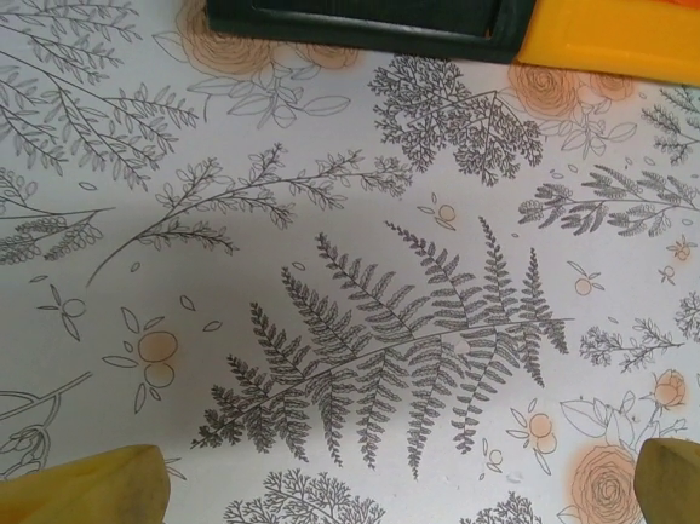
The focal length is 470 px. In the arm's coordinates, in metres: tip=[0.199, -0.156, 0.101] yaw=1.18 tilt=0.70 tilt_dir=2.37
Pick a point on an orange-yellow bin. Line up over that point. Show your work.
Orange-yellow bin: at (647, 39)
Going straight down, the gripper lands at: (329, 425)
Error right in the picture ≈ 0.127 m
Error up in the picture ≈ 0.158 m
Picture right, in the arm's axes = (cos(yaw), sin(yaw)) = (cos(1.18), sin(1.18)) = (0.381, 0.925)
Picture up, in the arm's axes = (-sin(yaw), cos(yaw)) = (-0.925, 0.381)
Move = error right * picture right + error up * picture up = 0.127 * (0.381, 0.925) + 0.158 * (-0.925, 0.381) = (-0.098, 0.178) m
Goal = tip + move = (0.199, -0.156) + (-0.098, 0.178) = (0.101, 0.022) m
Distance to move = sqrt((-0.098)^2 + 0.178^2) = 0.203 m
Lined up already (within 0.02 m)? 0.203 >= 0.02, so no
